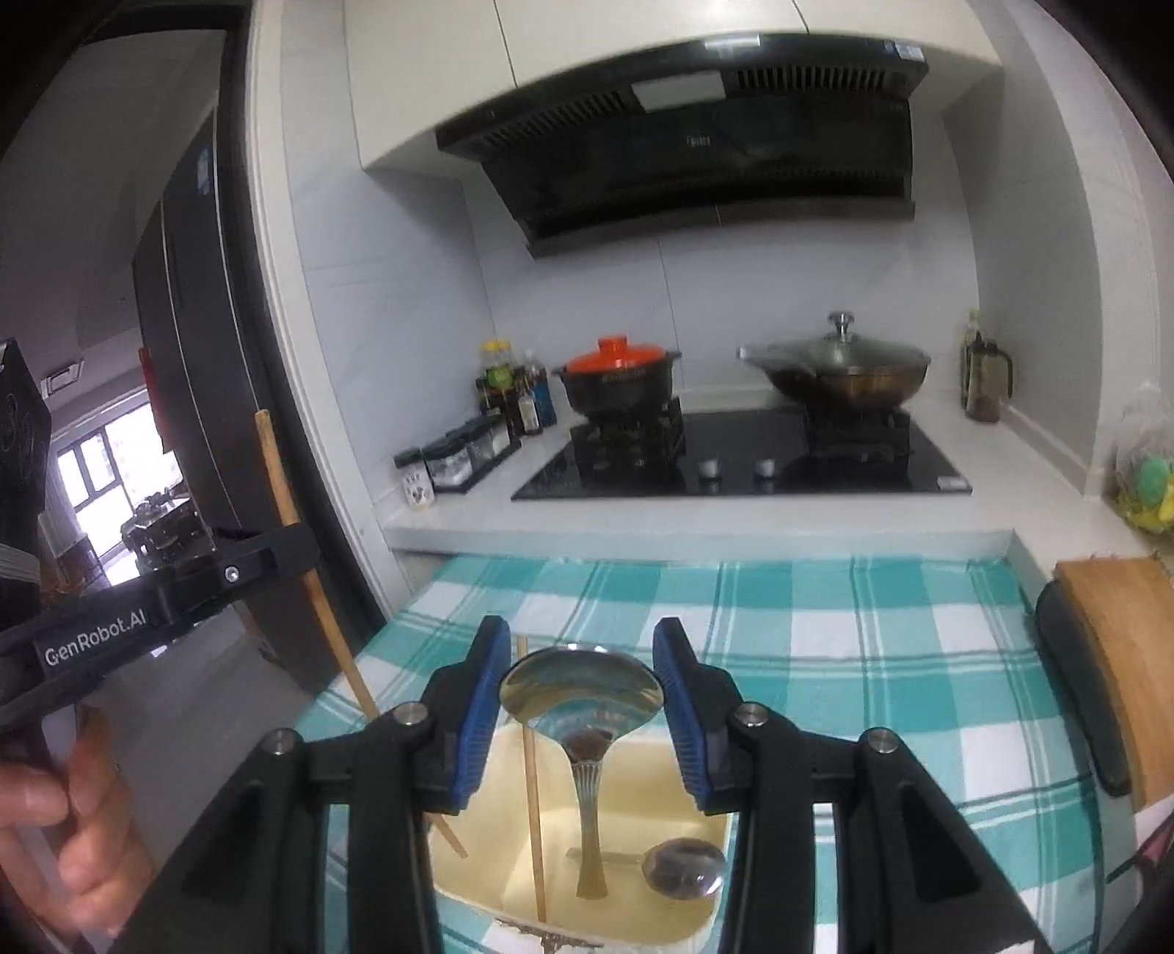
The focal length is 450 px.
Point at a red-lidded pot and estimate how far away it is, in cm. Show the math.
Position in the image: (617, 379)
Edge pixels: (563, 381), (671, 368)
Size in pixels = √((671 − 563)² + (381 − 368)²) = 109 px
True size ≈ 20.0 cm
Depth = focal length × true size ÷ size in pixels = 450 × 20.0 ÷ 109 = 82.6 cm
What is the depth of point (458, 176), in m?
0.906
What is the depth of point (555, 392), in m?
1.165
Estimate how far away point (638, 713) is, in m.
0.104
